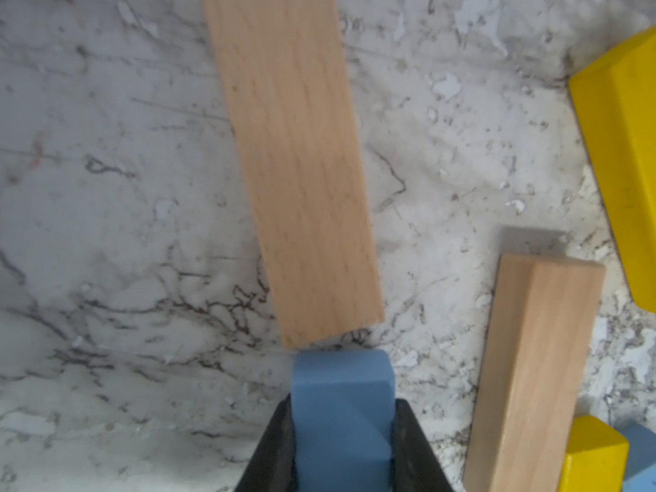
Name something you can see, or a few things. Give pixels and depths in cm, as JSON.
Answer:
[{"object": "tan bar", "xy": [293, 161], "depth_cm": 7.2}, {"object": "light blue block", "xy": [343, 427], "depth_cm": 8.1}]

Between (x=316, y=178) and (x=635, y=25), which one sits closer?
(x=316, y=178)

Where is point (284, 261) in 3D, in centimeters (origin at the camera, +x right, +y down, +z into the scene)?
(-1.1, 0.4, 7.5)

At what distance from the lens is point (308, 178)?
0.073 meters

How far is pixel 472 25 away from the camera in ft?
0.289

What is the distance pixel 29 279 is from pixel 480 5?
146 mm

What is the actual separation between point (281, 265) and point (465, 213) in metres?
0.064

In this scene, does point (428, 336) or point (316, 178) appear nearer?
point (316, 178)

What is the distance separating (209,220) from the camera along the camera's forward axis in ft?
0.276

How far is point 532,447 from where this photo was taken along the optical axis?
10.1cm

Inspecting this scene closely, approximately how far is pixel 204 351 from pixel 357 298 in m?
0.049

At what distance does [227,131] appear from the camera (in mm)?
81

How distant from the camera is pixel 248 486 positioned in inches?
2.43

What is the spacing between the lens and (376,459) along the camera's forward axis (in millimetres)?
82

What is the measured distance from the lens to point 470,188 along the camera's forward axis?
9.7 cm

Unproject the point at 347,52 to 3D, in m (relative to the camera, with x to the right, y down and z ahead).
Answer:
(0.006, -0.051, 0.083)

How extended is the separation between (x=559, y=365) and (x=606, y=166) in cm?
6.6
